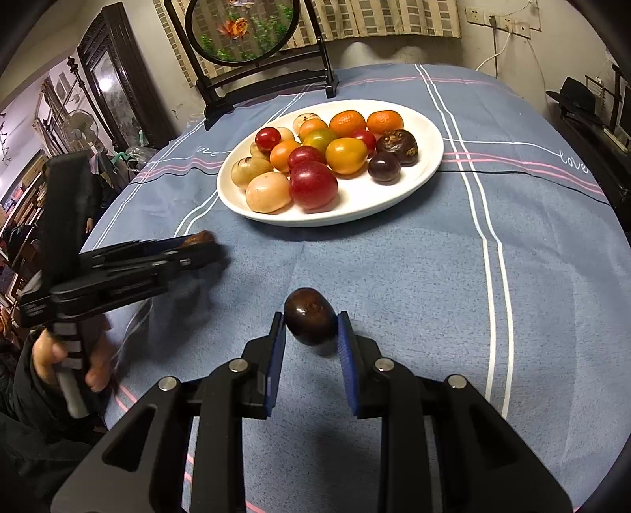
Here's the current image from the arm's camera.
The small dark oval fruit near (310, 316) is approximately 23 millimeters in width.
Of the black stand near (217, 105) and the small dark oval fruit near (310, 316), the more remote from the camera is the black stand.
